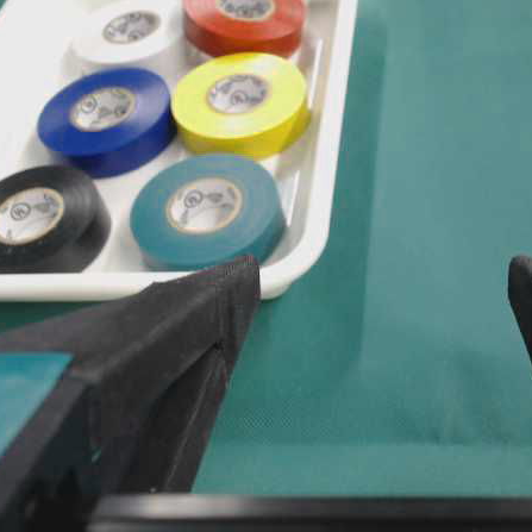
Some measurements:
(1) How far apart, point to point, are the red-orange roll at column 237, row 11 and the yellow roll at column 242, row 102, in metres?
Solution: Just about 0.07m.
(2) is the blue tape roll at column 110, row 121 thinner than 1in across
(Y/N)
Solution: N
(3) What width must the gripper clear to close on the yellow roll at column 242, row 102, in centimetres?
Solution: Best guess: 7cm.
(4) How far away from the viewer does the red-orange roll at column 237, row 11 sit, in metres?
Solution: I'd say 0.46m.
